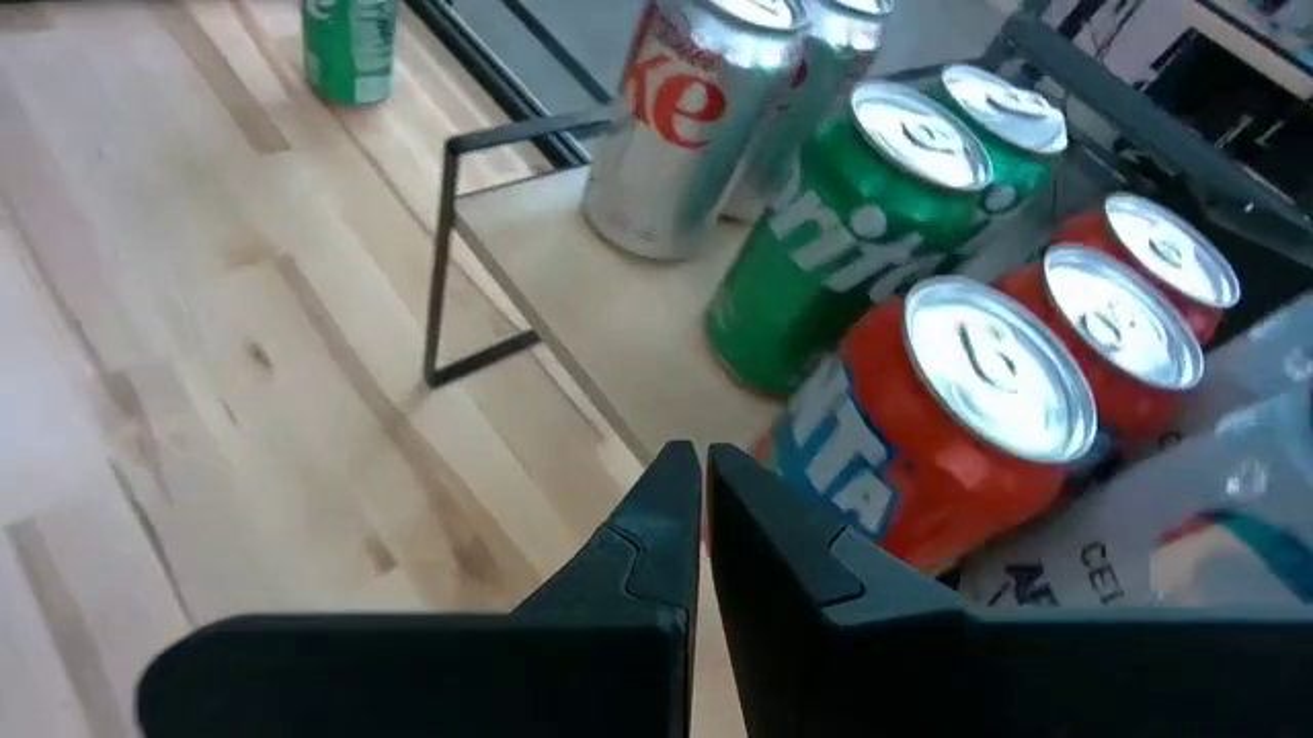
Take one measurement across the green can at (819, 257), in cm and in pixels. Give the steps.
True size ≈ 12.9 cm
Edges: (722, 361), (953, 116)
Size in pixels = √((953 − 722)² + (361 − 116)²) = 337 px
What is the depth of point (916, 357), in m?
0.156
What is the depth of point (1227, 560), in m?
0.139
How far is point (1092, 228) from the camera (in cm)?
24.1
